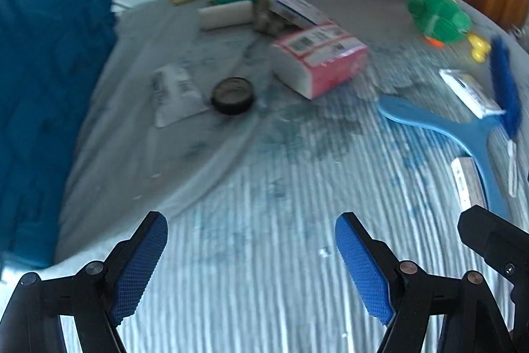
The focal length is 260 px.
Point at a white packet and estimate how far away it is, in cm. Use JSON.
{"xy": [175, 93], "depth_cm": 33.8}
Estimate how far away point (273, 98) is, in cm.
33.9
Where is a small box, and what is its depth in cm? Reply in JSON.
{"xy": [294, 9], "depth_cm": 36.8}
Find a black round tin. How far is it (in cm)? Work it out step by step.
Location: (233, 95)
Edges: (211, 100), (253, 92)
Apparent span = √((253 − 211)² + (100 − 92)²) = 43 px
True span ≈ 5.7 cm
Depth = focal length × true span ÷ apparent span = 260 × 5.7 ÷ 43 = 34.5 cm
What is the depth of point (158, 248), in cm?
10.1
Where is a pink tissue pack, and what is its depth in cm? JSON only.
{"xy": [319, 58], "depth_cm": 29.4}
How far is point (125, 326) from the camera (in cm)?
18.9
